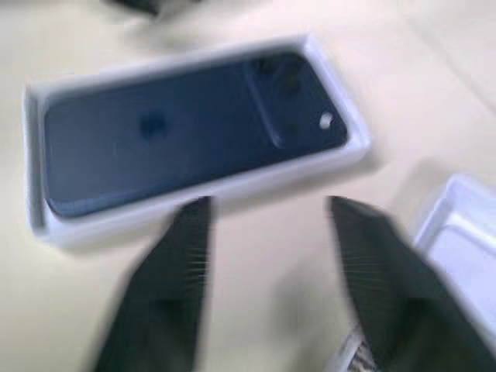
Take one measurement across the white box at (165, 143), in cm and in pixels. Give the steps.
Physical span ≈ 19.0 cm
Edge pixels: (26, 170), (355, 107)
Span in the image = √((355 − 26)² + (170 − 107)²) = 335 px
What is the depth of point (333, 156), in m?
0.170
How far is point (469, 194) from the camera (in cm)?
17.1
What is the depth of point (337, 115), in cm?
18.2
